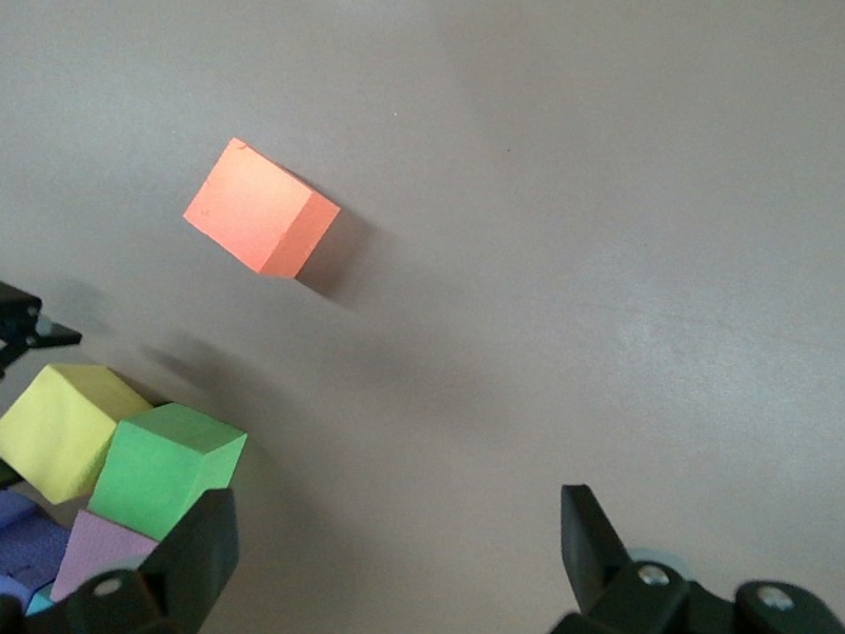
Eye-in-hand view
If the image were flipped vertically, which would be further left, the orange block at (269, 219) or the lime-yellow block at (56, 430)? the lime-yellow block
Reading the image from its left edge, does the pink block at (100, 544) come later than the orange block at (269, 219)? no
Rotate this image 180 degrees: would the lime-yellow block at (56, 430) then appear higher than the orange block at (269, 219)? yes
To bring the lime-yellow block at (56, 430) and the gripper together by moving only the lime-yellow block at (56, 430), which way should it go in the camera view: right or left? right
